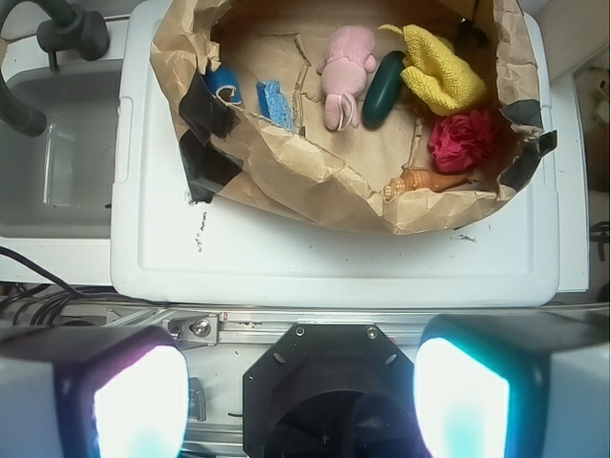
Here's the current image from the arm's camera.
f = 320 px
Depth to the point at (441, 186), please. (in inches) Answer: Its depth is about 10.4 in.
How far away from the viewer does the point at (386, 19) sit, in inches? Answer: Maybe 11.0 in.
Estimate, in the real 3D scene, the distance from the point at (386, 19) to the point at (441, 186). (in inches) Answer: My estimate is 6.5 in.
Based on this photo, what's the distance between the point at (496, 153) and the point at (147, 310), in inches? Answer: approx 12.9 in
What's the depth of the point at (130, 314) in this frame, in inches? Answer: The point at (130, 314) sits about 11.4 in away.
